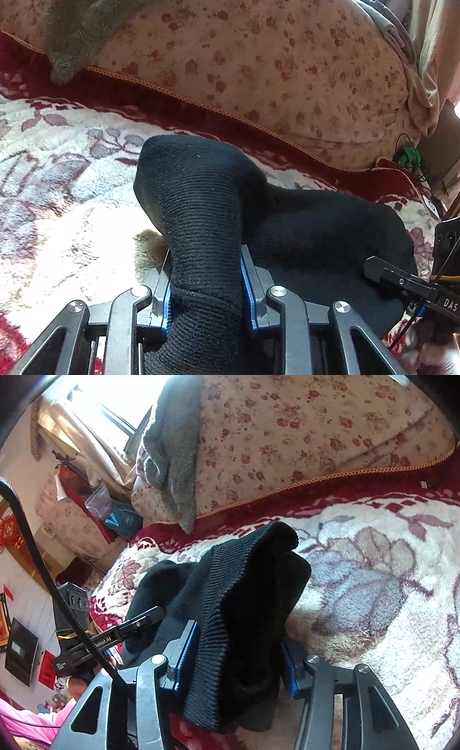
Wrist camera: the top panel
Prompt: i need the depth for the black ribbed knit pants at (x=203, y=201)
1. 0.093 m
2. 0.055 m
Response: 1. 0.093 m

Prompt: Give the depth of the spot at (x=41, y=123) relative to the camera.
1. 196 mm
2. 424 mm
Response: 1. 196 mm

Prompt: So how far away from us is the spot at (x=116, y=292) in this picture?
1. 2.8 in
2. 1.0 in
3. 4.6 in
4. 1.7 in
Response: 3. 4.6 in

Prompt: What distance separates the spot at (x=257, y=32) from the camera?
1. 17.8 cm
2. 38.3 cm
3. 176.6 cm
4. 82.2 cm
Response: 2. 38.3 cm

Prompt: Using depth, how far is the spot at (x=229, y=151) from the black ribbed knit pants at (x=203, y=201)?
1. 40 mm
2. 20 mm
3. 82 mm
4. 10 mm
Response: 1. 40 mm

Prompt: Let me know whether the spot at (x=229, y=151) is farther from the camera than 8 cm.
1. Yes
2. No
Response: 1. Yes

